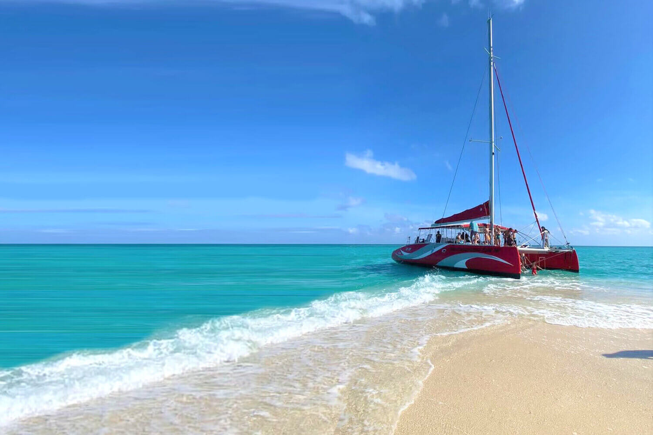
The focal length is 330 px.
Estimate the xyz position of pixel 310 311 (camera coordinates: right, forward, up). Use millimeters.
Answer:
(-513, 10414, -2959)

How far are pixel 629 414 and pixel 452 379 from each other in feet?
6.60

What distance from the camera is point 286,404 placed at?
4375 millimetres

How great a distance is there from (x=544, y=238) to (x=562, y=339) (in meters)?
17.4

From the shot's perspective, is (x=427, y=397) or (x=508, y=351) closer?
(x=427, y=397)

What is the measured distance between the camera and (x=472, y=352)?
248 inches

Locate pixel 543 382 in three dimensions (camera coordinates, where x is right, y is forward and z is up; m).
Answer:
(3.19, 4.88, -2.43)

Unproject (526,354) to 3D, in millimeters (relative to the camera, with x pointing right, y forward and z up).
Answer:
(3705, 6145, -2544)

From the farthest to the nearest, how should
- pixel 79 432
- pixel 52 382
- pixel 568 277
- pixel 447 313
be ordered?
pixel 568 277, pixel 447 313, pixel 52 382, pixel 79 432

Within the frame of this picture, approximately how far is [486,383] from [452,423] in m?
1.45

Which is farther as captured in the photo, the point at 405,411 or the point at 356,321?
the point at 356,321

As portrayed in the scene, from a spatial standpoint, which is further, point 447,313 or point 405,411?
point 447,313

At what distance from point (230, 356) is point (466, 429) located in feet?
14.0

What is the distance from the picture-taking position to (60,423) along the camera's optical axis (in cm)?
408

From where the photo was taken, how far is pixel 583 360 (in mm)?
5824

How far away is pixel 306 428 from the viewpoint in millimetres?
3781

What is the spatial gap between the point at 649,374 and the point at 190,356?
7.67m

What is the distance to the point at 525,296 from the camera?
13.3m

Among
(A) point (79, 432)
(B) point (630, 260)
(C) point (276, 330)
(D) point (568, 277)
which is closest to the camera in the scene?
(A) point (79, 432)

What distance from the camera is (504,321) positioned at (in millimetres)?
8758

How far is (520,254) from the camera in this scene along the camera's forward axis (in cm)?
2273

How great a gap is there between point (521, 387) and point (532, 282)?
15.8 m

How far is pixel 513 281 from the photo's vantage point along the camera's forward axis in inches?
726
